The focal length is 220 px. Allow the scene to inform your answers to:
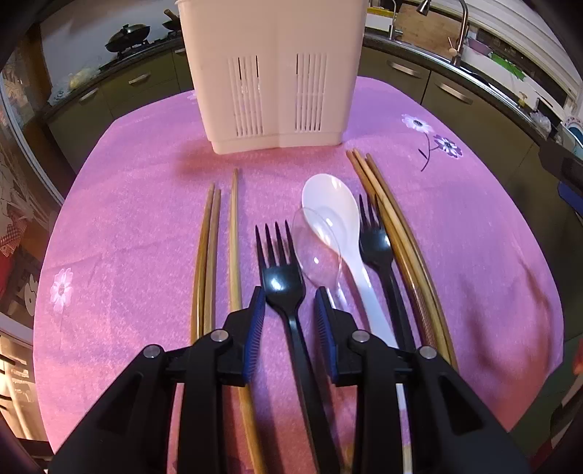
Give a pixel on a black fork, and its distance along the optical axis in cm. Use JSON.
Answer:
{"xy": [282, 277], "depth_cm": 13.2}

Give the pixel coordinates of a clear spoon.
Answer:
[319,248]

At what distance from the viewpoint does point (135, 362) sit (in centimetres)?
5.6

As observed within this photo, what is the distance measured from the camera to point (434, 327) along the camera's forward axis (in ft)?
0.373

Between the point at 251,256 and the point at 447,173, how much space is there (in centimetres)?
22.9

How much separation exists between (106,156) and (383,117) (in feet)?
1.307

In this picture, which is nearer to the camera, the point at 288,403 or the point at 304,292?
the point at 288,403

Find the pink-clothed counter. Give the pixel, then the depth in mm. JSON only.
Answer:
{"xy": [128, 237], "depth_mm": 151}

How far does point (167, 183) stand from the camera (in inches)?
7.22

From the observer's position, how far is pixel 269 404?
95mm

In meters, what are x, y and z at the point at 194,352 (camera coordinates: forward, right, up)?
(0.066, -0.034, -0.040)

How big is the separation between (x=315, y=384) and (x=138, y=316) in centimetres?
11.7

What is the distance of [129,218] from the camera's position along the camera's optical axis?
6.38 inches

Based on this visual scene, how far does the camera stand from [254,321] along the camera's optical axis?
0.092 metres

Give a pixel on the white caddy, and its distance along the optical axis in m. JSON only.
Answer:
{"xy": [272, 69], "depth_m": 0.136}

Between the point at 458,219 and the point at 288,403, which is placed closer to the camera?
the point at 288,403

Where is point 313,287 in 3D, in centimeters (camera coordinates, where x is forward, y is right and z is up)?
(13.3, 1.4, -2.9)

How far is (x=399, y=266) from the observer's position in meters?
0.141

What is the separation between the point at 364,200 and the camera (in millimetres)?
172

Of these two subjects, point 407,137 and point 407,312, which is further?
point 407,137

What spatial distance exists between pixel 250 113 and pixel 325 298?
160mm
